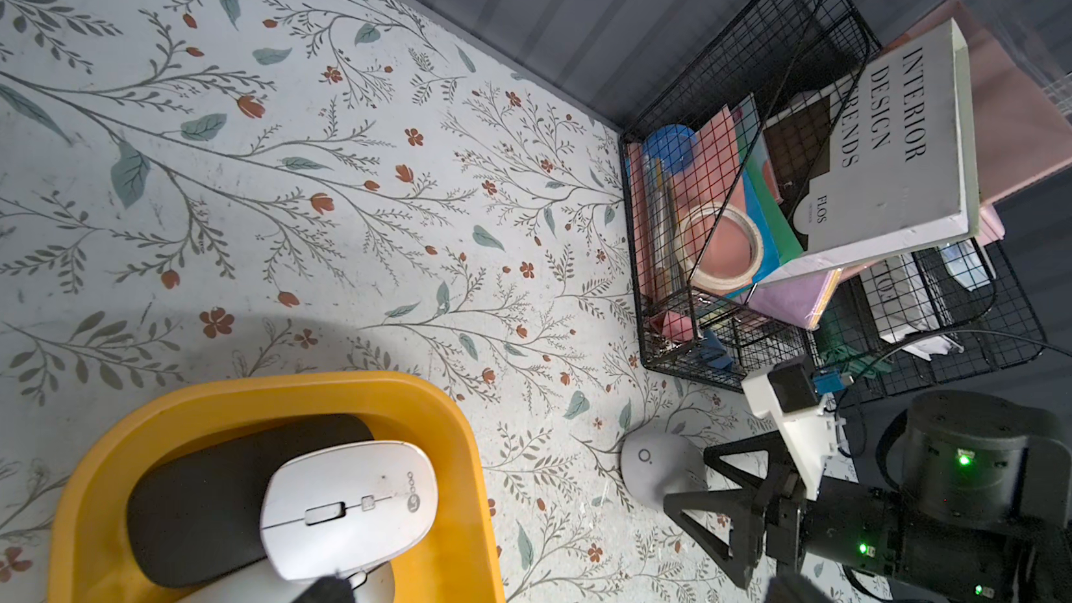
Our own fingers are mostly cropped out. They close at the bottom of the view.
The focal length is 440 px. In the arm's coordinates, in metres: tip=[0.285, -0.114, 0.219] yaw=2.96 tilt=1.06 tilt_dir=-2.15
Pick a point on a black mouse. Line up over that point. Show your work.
Black mouse: at (201, 499)
Spot straight below the gripper: (347, 588)
Offset right in the picture ≈ -0.077 m
Offset up in the picture ≈ 0.036 m
Picture right, in the arm's axes = (cos(yaw), sin(yaw)) = (cos(2.96), sin(2.96)) = (-0.984, 0.181)
Picture up, in the arm's axes = (-sin(yaw), cos(yaw)) = (-0.181, -0.984)
Move = offset right · picture right + offset up · picture up = -0.077 · (-0.984, 0.181) + 0.036 · (-0.181, -0.984) = (0.069, -0.049) m
Goal = tip + move = (0.285, -0.114) + (0.069, -0.049) = (0.354, -0.163) m
Length of the move = √(0.069² + (-0.049)²) = 0.085 m
Lined up to begin with (within 0.02 m)? 0.085 ≥ 0.02, so no
